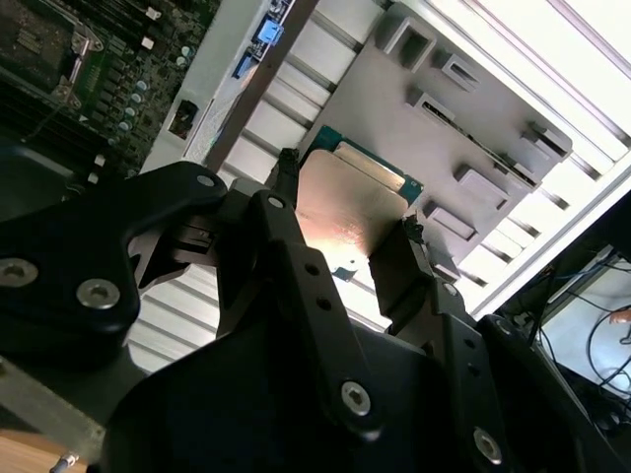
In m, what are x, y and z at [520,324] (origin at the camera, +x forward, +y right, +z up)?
(1.478, 0.785, -0.343)

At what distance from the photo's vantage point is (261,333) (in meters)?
0.08

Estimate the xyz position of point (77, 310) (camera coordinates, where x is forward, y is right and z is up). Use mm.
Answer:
(60, -37, -12)

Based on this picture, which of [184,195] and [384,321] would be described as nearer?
[184,195]

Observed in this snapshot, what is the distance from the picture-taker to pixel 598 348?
1435 millimetres

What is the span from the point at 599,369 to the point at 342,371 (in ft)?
6.12

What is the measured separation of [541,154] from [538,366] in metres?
0.33

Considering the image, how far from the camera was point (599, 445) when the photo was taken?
0.08 meters

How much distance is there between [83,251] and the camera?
0.228ft

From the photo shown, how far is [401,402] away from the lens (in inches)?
2.91

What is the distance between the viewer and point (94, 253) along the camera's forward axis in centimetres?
7.0

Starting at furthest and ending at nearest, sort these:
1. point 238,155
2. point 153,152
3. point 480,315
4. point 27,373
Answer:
point 480,315
point 238,155
point 153,152
point 27,373

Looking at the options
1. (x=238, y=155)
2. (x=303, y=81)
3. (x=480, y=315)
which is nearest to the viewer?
(x=303, y=81)

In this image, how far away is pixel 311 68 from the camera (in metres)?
0.34

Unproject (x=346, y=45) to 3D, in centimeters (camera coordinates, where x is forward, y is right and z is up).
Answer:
(33.6, 2.8, 16.3)

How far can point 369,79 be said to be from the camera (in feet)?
1.12

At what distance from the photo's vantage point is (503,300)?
0.46 m

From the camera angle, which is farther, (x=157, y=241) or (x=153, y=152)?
(x=153, y=152)

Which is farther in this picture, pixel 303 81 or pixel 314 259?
pixel 303 81

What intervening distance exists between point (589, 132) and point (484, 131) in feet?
0.34

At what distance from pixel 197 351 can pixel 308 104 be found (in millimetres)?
324

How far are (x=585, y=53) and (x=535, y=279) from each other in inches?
46.45

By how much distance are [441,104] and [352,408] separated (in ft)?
1.05
